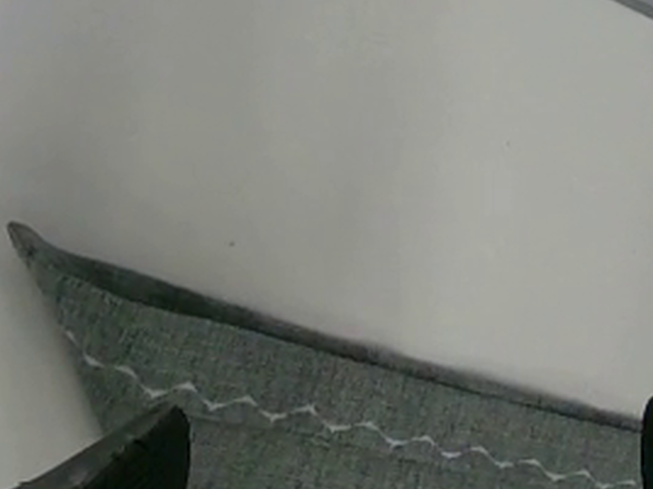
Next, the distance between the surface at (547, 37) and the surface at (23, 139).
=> 18.8 centimetres
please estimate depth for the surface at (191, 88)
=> 29.3 centimetres
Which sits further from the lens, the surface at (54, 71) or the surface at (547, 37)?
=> the surface at (547, 37)
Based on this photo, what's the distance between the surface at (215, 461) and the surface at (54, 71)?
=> 12.0 centimetres
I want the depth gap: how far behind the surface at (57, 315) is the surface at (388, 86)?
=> 6.4 centimetres
